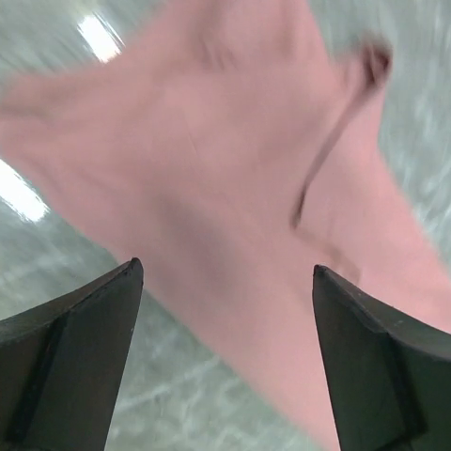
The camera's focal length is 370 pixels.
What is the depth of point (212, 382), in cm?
31.3
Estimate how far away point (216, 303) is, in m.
0.294
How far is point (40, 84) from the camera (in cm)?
21.7
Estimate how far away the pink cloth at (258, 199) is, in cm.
28.4
